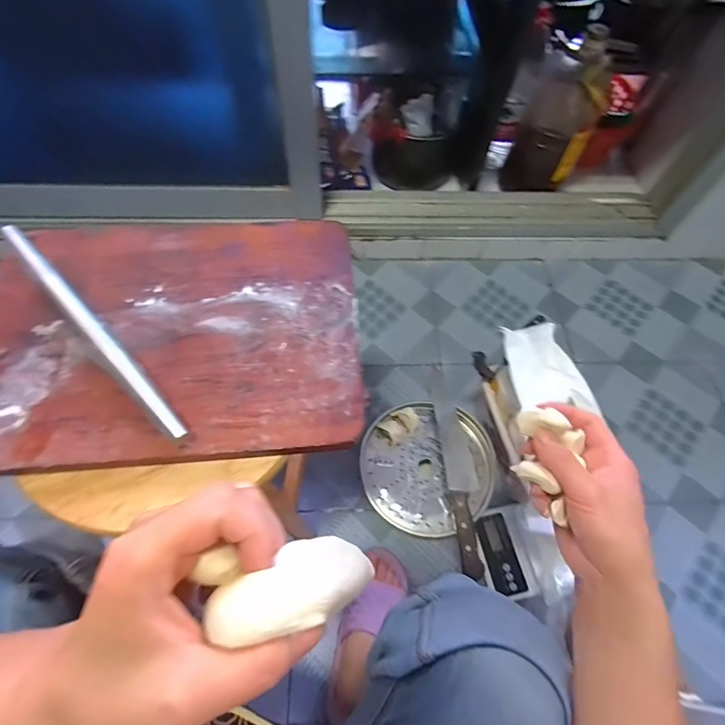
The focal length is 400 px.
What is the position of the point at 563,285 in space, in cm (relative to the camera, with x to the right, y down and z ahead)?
(47.7, -18.3, 94.9)

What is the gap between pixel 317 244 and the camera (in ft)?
1.413

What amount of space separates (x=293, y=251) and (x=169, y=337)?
15.6 cm

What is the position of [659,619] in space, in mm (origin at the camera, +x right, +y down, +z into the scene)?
(184, 159, 248)

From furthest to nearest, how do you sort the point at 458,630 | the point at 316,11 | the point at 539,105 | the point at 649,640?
the point at 539,105, the point at 316,11, the point at 458,630, the point at 649,640

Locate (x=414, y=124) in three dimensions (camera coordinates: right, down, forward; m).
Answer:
(0.108, -0.497, 0.835)

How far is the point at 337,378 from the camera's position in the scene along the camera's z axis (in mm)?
353

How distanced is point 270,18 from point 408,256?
0.533m

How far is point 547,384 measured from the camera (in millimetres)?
571

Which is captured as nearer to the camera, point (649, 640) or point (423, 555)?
point (649, 640)

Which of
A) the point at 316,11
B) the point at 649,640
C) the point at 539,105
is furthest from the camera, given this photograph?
the point at 539,105

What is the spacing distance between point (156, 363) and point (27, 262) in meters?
0.156

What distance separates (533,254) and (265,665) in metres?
1.003

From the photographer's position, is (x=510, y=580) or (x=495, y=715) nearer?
(x=495, y=715)

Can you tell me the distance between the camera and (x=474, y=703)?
274 mm

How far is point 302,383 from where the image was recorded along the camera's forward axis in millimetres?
349

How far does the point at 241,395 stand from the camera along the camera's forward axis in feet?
1.121

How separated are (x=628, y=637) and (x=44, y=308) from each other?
1.734ft

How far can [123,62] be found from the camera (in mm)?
868

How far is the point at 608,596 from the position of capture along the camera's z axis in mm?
271

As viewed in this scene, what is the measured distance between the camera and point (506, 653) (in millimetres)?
281

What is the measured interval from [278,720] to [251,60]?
103.2cm

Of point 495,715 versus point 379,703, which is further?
point 379,703
